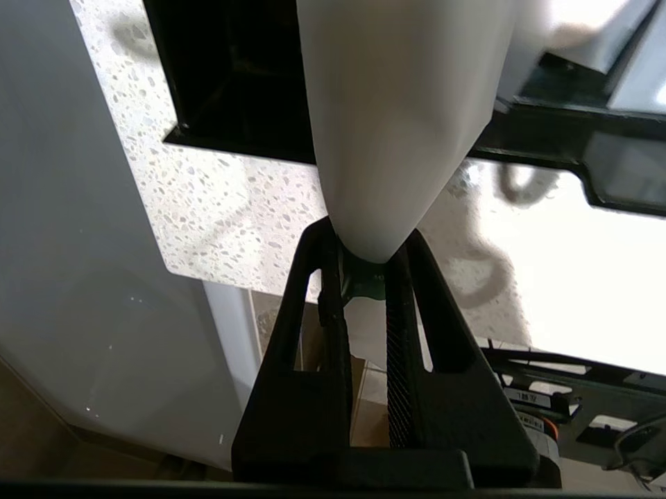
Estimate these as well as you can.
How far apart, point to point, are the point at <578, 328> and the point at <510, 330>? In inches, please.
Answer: 1.3 inches
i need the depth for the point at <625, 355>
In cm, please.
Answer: 24.1 centimetres
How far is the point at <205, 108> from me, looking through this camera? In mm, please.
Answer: 147 millimetres
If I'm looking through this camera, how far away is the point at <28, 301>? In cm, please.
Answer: 104.2 centimetres
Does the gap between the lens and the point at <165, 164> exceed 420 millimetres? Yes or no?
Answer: No
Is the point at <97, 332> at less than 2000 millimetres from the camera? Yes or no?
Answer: Yes
